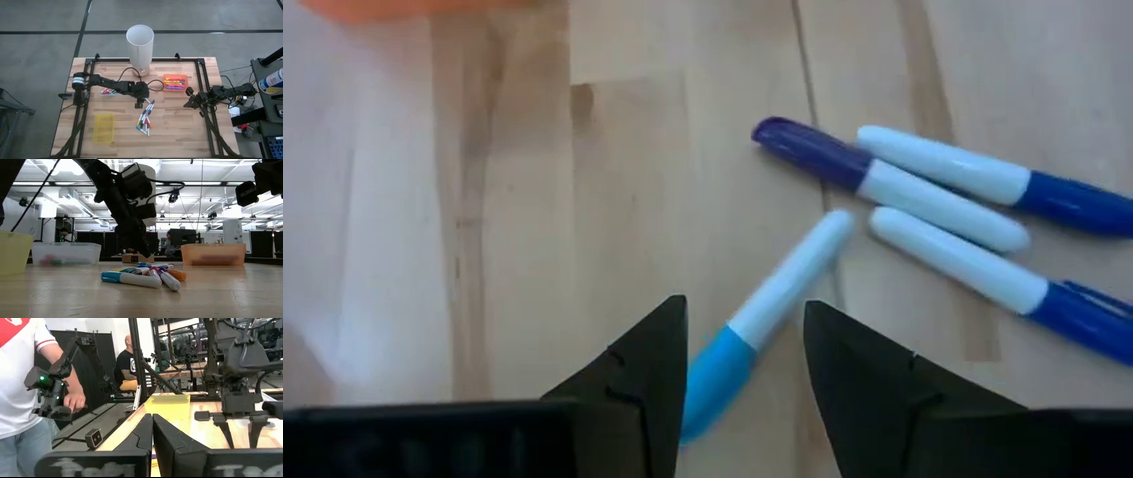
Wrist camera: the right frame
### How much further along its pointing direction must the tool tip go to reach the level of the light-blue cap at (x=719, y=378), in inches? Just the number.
0.4

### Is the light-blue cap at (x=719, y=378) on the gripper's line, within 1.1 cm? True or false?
False.

